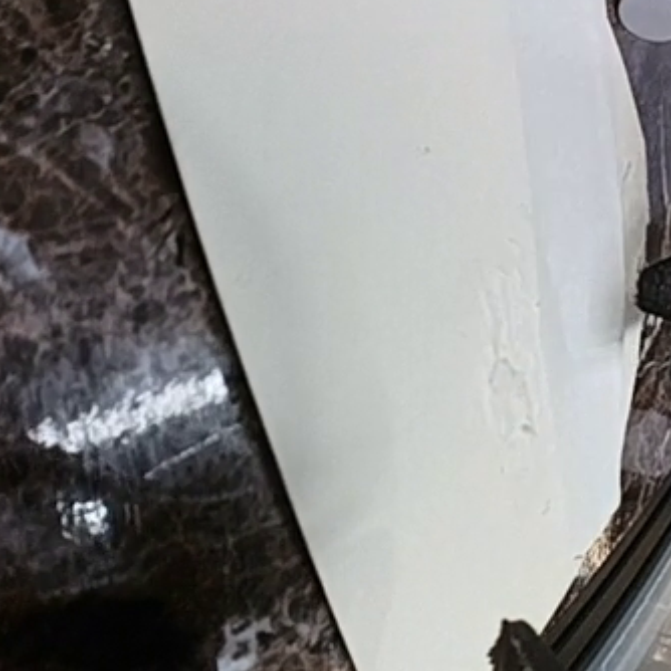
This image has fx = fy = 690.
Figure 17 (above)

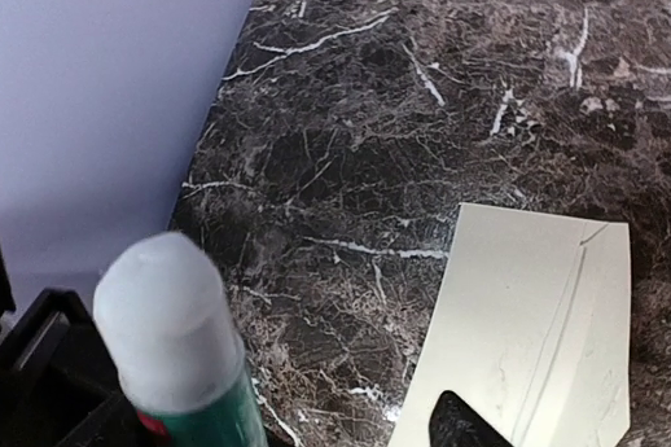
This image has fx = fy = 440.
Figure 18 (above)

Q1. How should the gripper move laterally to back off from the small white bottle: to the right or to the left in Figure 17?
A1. left

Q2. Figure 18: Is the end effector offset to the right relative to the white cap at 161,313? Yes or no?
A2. Yes

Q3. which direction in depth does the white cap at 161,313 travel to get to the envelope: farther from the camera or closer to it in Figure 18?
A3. farther

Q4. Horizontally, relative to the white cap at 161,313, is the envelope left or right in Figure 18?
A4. right

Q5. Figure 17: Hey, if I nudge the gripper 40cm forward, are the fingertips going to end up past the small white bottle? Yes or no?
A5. Yes

